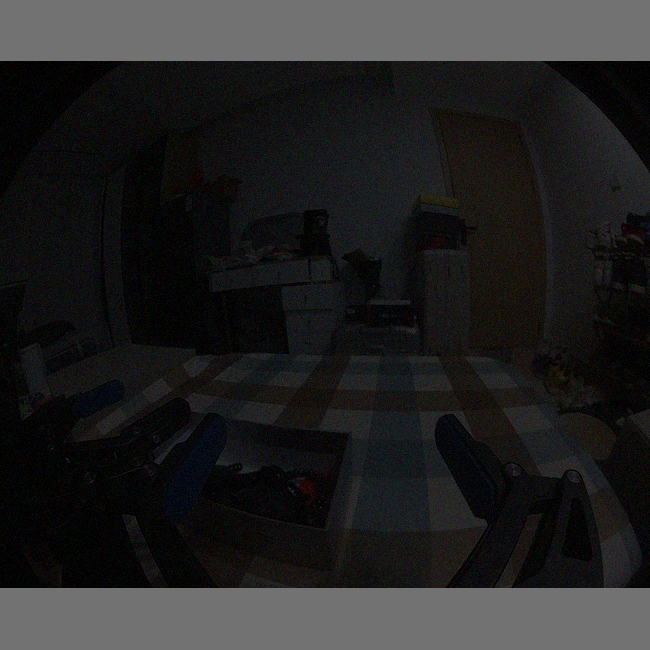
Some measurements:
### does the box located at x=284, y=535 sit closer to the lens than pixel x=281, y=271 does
Yes.

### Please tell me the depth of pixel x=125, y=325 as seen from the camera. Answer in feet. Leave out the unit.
6.9

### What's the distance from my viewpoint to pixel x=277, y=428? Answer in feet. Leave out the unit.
0.7

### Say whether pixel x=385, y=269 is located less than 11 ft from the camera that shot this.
Yes.

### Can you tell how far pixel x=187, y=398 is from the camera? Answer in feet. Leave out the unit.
1.3

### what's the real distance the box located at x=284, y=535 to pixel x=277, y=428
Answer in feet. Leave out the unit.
0.3

